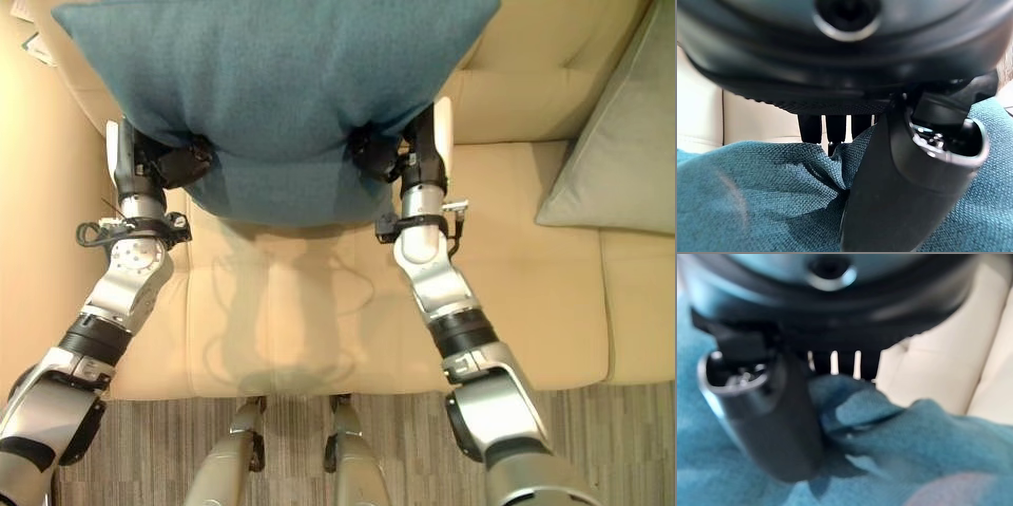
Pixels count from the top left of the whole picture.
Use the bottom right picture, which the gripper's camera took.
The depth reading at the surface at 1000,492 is 7.0 centimeters.
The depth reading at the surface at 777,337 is 6.1 centimeters.
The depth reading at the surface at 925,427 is 8.0 centimeters.
